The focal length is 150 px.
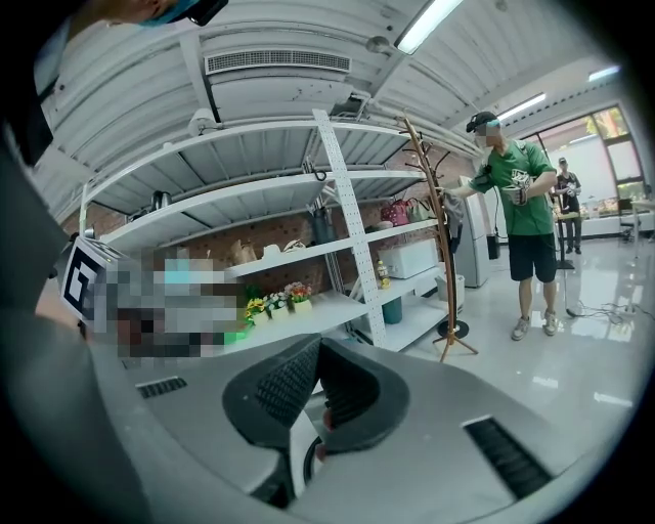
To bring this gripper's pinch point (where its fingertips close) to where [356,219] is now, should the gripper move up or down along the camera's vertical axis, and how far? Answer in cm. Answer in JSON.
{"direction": "up", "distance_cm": 30.3}

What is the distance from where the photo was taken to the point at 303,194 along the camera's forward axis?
1041mm

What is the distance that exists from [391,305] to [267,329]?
99.9 cm

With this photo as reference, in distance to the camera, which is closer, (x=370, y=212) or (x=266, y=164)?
(x=266, y=164)

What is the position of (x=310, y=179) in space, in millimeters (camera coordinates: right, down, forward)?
(-87, -460, 811)

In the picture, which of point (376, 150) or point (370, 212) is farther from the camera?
point (370, 212)

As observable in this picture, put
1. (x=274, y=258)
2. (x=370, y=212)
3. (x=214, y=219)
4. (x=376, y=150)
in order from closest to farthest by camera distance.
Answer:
1. (x=274, y=258)
2. (x=214, y=219)
3. (x=376, y=150)
4. (x=370, y=212)

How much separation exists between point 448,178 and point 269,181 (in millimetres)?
3283

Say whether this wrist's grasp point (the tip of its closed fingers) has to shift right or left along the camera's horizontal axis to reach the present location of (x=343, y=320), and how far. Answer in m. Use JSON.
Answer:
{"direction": "right", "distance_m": 0.109}

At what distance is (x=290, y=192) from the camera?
3.121ft

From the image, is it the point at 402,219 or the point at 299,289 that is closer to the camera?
the point at 299,289

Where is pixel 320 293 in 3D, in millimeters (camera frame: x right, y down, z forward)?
(-50, 307, 1438)

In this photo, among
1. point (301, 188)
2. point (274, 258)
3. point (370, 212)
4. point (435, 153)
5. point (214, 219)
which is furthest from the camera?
point (435, 153)

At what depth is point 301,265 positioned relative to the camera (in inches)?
57.54

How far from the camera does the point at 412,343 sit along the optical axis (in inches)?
46.78

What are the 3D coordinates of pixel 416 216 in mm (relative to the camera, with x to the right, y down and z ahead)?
(764, -377, 1176)

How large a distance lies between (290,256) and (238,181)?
3.424 ft

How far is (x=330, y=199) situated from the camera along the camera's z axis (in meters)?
1.345

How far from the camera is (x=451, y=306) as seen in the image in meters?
0.832

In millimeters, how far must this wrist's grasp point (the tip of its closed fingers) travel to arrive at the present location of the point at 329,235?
806

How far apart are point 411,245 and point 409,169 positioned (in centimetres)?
155.4

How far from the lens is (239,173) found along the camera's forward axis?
116.9 centimetres

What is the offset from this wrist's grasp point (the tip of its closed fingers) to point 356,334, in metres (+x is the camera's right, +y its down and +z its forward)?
(0.310, 0.675, 1.322)

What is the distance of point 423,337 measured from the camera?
121.1 centimetres

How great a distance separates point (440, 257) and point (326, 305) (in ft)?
6.757

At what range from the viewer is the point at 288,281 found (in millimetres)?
1419

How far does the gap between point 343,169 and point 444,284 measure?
1456 millimetres
